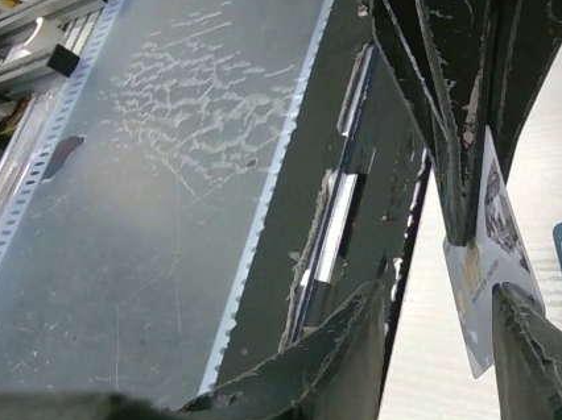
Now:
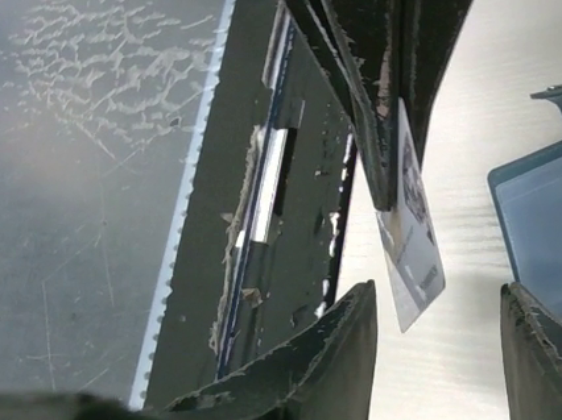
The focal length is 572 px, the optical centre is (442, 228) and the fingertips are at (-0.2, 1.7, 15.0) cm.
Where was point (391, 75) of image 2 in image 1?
[480, 101]
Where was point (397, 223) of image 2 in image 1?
[475, 259]
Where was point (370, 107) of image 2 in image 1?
[456, 133]
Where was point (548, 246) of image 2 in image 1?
out of view
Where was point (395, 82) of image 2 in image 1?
[483, 108]
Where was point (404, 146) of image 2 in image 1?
[489, 175]
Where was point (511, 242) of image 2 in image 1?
out of view
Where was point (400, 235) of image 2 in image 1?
[478, 271]
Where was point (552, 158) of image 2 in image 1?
out of view
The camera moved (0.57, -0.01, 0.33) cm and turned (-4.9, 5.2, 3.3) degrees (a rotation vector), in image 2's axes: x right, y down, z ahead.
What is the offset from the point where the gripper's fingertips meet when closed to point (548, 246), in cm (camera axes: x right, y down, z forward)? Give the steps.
Match in image 1: out of view, so can't triangulate
Depth ≈ 23.8 cm
Right of the camera = (x - centre x) × depth / focal length = (548 - 442) × 23.8 / 572 = 4.4 cm
Down from the camera = (y - centre y) × depth / focal length = (246 - 228) × 23.8 / 572 = 0.7 cm
From the fingertips = (right, down, depth) - fingertips = (4.4, 0.7, 23.8) - (-0.2, 1.7, 15.0) = (4.6, -1.0, 8.8) cm
If I closed now, would that point be between the fingertips? no
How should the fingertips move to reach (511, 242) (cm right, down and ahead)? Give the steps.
Match in image 1: out of view, so can't triangulate
Depth ≈ 24.7 cm
Right of the camera = (x - centre x) × depth / focal length = (511 - 442) × 24.7 / 572 = 3.0 cm
Down from the camera = (y - centre y) × depth / focal length = (242 - 228) × 24.7 / 572 = 0.6 cm
From the fingertips = (right, down, depth) - fingertips = (3.0, 0.6, 24.7) - (-0.2, 1.7, 15.0) = (3.2, -1.1, 9.7) cm
If I closed now, would that point be between the fingertips? no
